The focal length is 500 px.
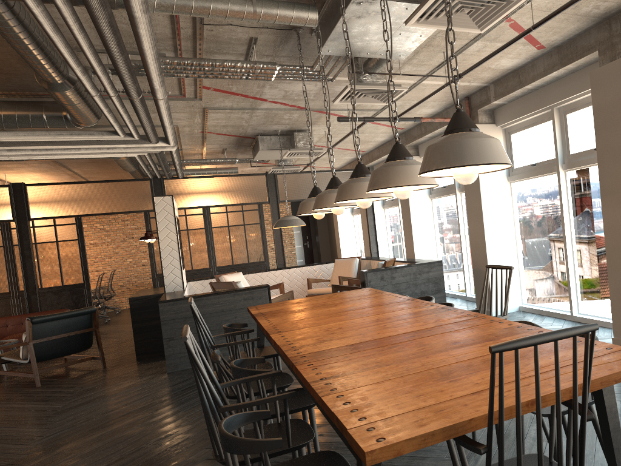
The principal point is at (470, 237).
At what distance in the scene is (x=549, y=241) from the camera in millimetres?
6623

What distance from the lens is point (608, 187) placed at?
4.82 m

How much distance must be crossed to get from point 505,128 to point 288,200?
5.32 m

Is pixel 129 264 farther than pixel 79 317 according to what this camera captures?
Yes

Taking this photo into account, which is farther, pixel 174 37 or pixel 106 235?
pixel 106 235

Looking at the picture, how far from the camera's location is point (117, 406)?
15.3 feet

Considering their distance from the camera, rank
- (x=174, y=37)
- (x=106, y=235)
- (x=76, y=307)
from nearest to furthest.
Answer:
(x=174, y=37), (x=76, y=307), (x=106, y=235)

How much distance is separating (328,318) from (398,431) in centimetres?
220

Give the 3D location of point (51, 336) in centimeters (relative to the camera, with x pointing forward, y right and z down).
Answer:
(592, -491, 115)

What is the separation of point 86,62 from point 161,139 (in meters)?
1.98

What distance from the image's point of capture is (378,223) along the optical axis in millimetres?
12055

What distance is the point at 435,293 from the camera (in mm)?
7278

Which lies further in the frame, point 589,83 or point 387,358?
point 589,83

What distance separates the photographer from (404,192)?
2.46m

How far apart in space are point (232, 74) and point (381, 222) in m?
7.64

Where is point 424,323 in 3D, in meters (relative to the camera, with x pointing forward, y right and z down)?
(2.99, -0.27, 0.50)

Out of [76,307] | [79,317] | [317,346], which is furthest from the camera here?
[76,307]

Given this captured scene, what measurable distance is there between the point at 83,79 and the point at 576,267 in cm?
510

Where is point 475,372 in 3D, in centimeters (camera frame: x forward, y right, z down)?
(192, 2, 51)

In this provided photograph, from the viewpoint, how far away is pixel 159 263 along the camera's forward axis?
1016cm

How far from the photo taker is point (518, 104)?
21.6 feet

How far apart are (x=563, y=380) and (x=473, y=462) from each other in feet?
4.60

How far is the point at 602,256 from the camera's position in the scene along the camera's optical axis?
227 inches
